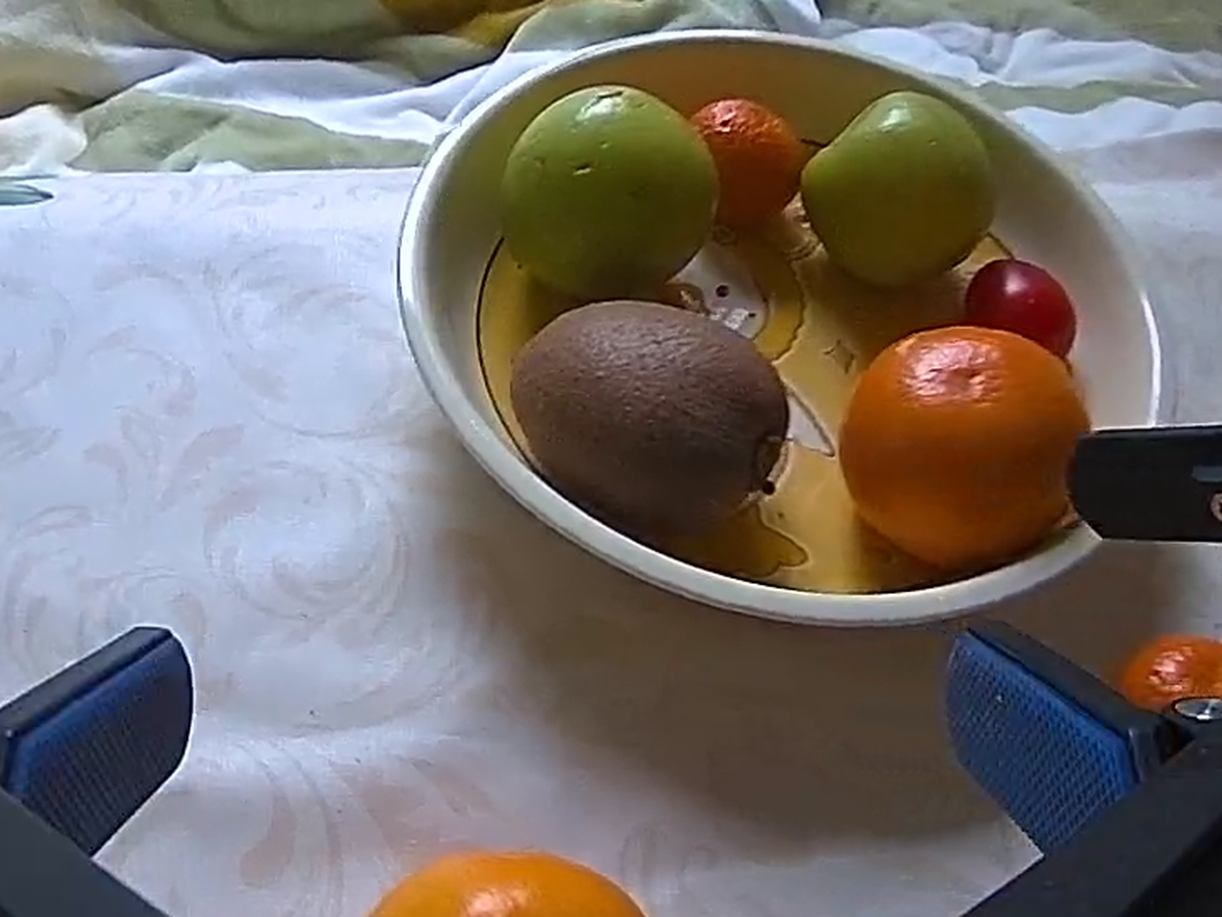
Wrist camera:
Q: Which way should the cherry tomato near (1007,295) slide to reach the nearer side edge of the photo, left or right?
A: right
Q: A person stands across from the camera looking straight at it. To that person, is the kiwi on the left or right side of the cherry tomato near (1007,295)?
A: right
